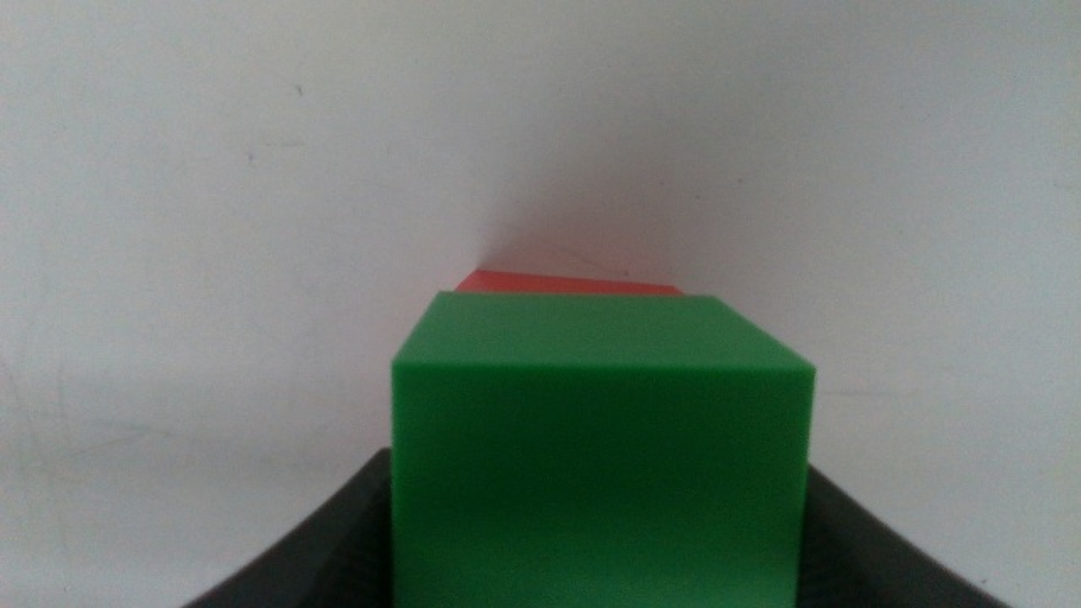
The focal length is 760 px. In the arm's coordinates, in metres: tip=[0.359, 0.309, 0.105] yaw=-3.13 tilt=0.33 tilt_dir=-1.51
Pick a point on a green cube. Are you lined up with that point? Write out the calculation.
Green cube: pixel (602, 456)
Going straight down, the gripper lands at: (576, 513)
Offset right in the picture: about 0.002 m
Offset up in the picture: about 0.014 m
Picture right, in the arm's axes = (cos(yaw), sin(yaw)) = (cos(-3.13), sin(-3.13)) = (-1.000, -0.012)
Picture up, in the arm's axes = (-sin(yaw), cos(yaw)) = (0.012, -1.000)
Move = offset right * picture right + offset up * picture up = 0.002 * (-1.000, -0.012) + 0.014 * (0.012, -1.000) = (-0.002, -0.014) m
New position = tip + move = (0.359, 0.309) + (-0.002, -0.014) = (0.357, 0.295) m
Distance to move = sqrt((-0.002)^2 + (-0.014)^2) = 0.014 m
Lined up (within 0.02 m)? 0.014 < 0.02, so yes
